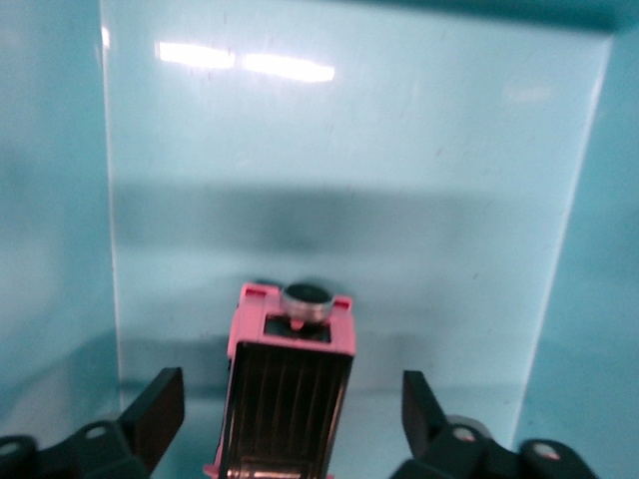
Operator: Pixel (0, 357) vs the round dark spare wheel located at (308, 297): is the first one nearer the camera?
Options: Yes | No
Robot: Yes
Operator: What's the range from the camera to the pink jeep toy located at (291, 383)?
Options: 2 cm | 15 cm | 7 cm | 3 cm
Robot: 15 cm
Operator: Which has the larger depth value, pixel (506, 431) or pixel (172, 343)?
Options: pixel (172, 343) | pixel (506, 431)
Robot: pixel (506, 431)
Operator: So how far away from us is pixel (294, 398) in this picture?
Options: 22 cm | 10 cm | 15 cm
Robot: 15 cm
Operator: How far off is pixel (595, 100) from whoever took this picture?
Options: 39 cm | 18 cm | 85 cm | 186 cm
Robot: 18 cm
